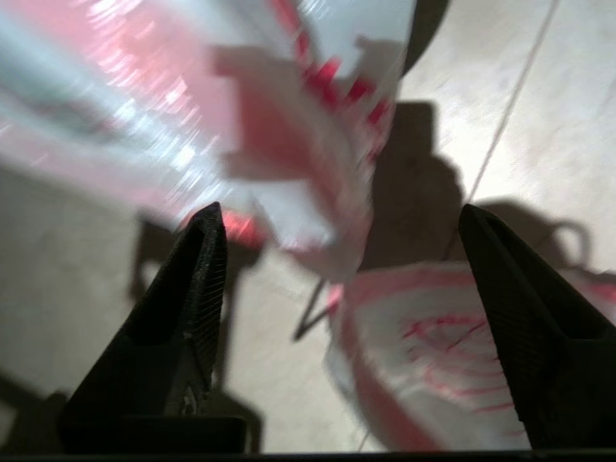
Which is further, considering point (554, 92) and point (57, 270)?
point (57, 270)

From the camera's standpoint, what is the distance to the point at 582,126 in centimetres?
33.2

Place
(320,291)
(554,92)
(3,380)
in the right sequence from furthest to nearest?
(3,380)
(320,291)
(554,92)

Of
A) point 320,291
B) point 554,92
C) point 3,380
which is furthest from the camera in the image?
point 3,380

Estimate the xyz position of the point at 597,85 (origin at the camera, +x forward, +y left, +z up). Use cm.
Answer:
(32.4, -23.2, 11.6)

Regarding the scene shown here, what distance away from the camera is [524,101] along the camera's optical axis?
34.0cm

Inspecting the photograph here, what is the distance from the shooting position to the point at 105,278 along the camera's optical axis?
49.1cm

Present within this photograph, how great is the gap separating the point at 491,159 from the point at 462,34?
0.108 meters

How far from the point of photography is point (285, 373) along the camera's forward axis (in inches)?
17.55

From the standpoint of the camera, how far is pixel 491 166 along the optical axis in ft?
1.167

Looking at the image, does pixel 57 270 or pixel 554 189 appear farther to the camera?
pixel 57 270

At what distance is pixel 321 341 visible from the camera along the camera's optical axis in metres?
0.431

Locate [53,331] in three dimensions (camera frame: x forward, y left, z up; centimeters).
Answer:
(52.0, 31.9, -12.6)

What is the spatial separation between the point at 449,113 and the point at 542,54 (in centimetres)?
8.3

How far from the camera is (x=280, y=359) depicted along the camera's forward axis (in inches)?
17.53

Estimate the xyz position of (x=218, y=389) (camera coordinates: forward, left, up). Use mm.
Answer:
(482, 104, -184)

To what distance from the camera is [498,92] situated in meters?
0.344

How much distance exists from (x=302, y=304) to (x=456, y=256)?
16.0 centimetres

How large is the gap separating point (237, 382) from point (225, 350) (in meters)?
0.038

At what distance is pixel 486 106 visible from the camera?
349mm

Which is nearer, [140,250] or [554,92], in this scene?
[554,92]

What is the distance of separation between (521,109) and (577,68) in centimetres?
5.0

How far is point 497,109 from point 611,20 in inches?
4.00
